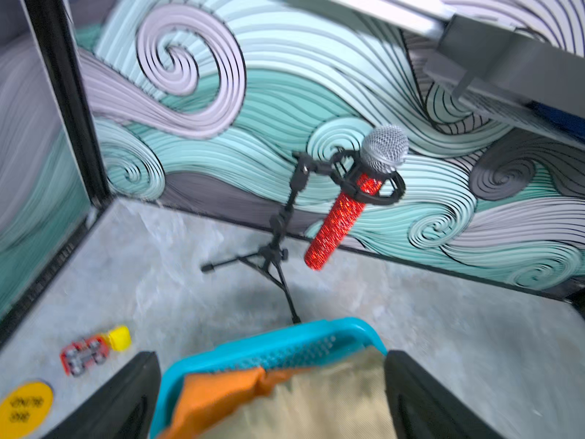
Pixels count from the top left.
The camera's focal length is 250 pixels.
Question: Estimate the true distance between the surface at (342, 362) and the surface at (370, 319).
Answer: 23.9 cm

Question: I want to know how far the surface at (370, 319) is from the camera.
Answer: 47.5 cm

Question: Would you say the surface at (342, 362) sits under 10 cm away from the camera? Reply YES or NO.
Answer: NO

Question: Given the surface at (407, 336) and the surface at (358, 106), return the one farther from the camera.
Answer: The surface at (407, 336)

Question: camera to the surface at (106, 50) distance pls
Answer: 33.9 cm

Question: Which would the camera see as farther away: the surface at (491, 284) or the surface at (293, 17)?
Answer: The surface at (491, 284)

